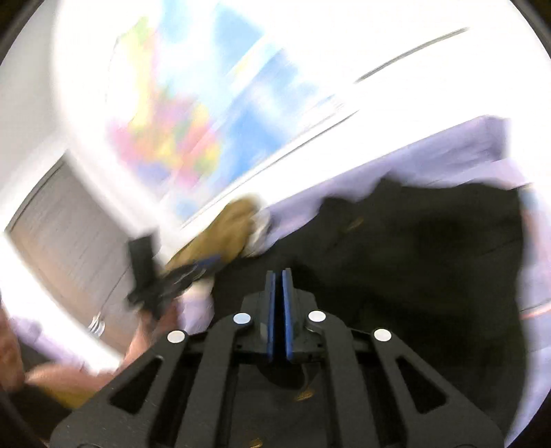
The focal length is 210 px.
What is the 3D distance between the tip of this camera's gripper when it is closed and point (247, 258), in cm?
34.0

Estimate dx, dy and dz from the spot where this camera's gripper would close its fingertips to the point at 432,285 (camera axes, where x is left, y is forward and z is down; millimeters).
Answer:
(-146, 25, 22)

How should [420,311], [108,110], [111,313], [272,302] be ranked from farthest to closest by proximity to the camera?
1. [111,313]
2. [108,110]
3. [420,311]
4. [272,302]

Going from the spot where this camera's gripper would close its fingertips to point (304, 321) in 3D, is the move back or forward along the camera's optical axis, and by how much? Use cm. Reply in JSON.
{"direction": "back", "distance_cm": 4.9}

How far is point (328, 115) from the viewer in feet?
1.117

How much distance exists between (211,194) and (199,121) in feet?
0.882

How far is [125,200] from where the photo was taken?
3.871 feet

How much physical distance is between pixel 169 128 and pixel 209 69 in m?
0.251

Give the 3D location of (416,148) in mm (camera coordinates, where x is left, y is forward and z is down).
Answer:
(-242, 291, -128)

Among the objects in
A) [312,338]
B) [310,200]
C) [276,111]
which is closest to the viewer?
[312,338]

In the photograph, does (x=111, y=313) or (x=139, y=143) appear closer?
(x=139, y=143)

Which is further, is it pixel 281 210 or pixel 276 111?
pixel 281 210

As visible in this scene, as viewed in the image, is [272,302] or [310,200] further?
[310,200]

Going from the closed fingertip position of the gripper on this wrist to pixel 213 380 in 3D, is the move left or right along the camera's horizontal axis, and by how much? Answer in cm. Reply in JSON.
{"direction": "left", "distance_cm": 1.9}

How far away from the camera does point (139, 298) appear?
0.242m

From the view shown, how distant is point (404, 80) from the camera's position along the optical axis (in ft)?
0.754

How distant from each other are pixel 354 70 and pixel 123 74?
66.6 cm

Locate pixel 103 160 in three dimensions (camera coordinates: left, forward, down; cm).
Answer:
(100.4, 90.6, -36.5)

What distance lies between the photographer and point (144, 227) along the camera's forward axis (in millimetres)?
1370

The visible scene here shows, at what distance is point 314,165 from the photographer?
17.15 inches

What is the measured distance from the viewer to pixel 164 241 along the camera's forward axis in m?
1.352

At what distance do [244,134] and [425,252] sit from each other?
420 mm

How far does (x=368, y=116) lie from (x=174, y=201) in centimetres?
80.5

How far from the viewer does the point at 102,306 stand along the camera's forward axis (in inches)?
43.86

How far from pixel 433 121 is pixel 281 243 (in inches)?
14.59

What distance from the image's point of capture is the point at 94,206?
4.053 ft

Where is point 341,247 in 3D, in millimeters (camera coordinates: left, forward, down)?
(-94, 292, 35)
